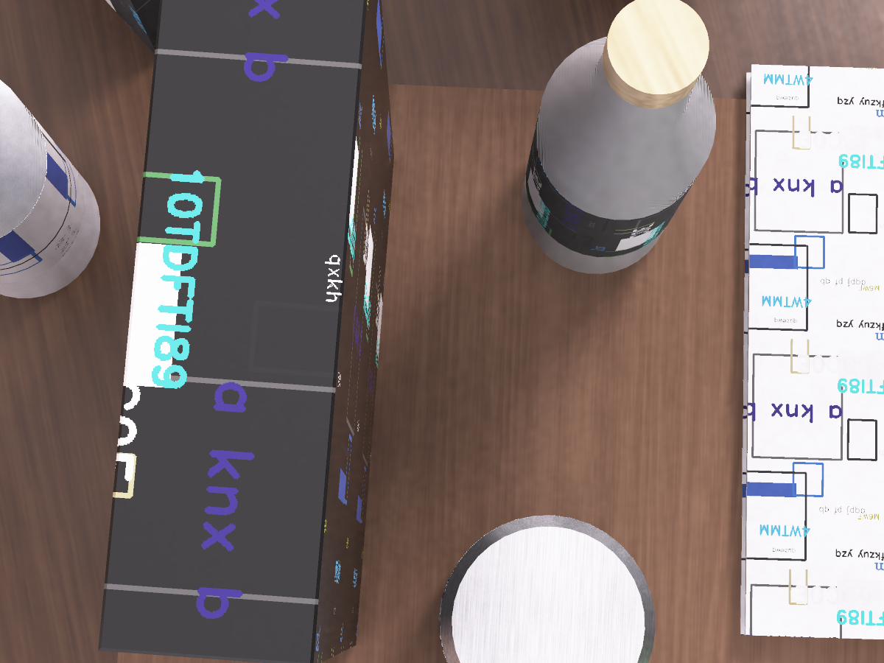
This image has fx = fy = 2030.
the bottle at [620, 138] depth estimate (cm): 64.7
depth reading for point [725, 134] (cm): 82.7
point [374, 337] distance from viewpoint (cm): 75.7
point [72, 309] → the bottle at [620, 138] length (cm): 27.3
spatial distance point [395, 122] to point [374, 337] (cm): 11.2
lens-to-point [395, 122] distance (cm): 82.7
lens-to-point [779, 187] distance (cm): 81.1
